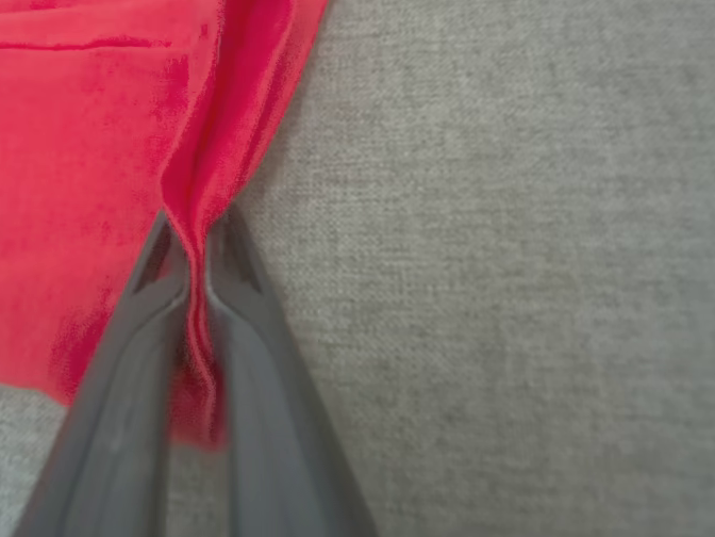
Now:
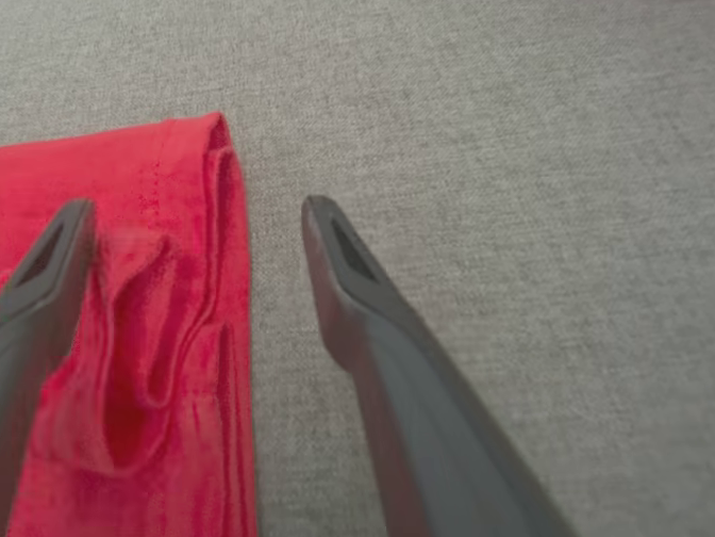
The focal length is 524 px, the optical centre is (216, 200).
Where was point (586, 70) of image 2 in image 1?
out of view
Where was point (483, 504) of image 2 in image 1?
on the gripper
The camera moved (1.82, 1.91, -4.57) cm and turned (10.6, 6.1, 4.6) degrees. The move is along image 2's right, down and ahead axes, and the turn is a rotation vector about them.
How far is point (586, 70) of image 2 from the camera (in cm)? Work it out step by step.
Same point in image 1: out of view, so can't triangulate
Estimated depth: about 13.7 cm
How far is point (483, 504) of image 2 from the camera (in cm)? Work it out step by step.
Same point in image 1: it moves with the camera, so can't triangulate
Estimated depth: about 5.5 cm
